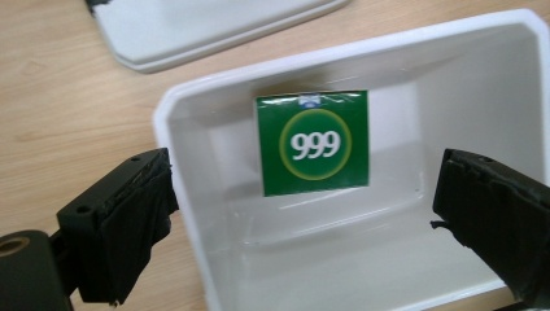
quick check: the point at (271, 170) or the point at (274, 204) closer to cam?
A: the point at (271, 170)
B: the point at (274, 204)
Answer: A
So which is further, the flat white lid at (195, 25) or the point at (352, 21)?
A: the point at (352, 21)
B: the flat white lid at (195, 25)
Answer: A
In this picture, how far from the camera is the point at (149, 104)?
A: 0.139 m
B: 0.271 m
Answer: B
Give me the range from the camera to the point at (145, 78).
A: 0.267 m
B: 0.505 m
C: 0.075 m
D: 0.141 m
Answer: A
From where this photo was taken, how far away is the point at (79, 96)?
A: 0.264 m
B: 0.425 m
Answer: A
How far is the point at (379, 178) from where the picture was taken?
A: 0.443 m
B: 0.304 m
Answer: B
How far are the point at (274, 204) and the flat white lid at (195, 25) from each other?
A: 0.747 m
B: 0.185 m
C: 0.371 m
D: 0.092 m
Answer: B
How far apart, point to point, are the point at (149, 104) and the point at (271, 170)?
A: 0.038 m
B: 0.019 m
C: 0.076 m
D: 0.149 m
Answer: D
